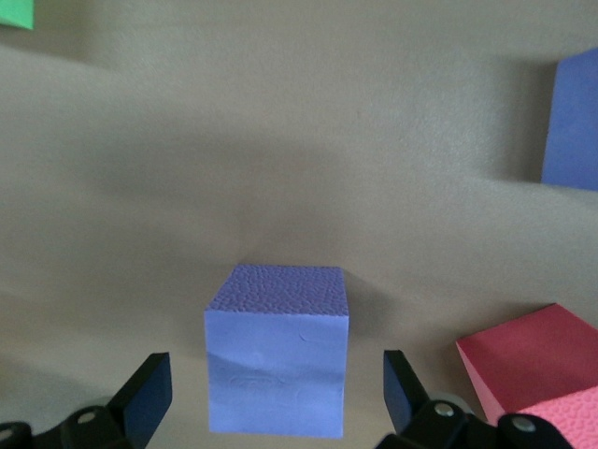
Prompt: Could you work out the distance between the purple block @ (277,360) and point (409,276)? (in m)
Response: approx 0.093 m

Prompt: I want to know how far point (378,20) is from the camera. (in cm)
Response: Point (378,20) sits about 17.3 cm away.

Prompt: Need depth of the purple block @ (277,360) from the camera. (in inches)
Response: The purple block @ (277,360) sits about 5.7 in away.

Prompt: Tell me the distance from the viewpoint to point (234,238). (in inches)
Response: I'd say 7.9 in.

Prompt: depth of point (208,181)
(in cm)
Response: It's about 19.6 cm away.

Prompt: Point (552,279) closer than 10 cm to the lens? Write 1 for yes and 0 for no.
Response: 0

